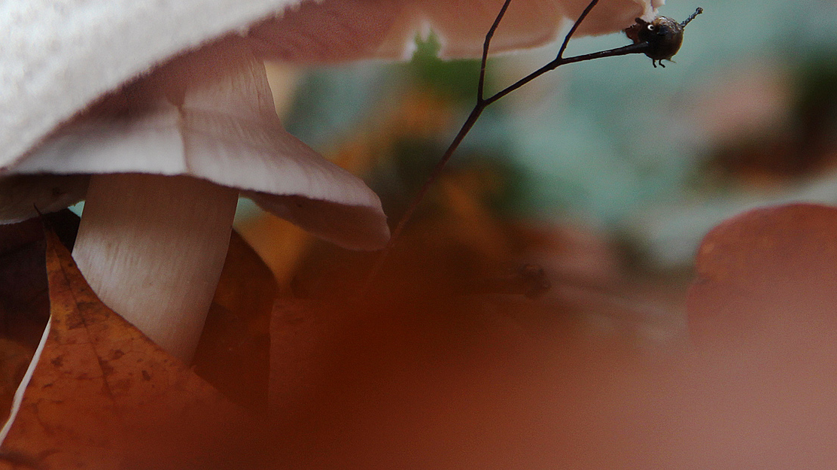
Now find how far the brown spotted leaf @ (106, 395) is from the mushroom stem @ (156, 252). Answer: 15 mm
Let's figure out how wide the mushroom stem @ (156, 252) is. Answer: 15 mm
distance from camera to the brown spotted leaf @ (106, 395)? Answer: 61 mm
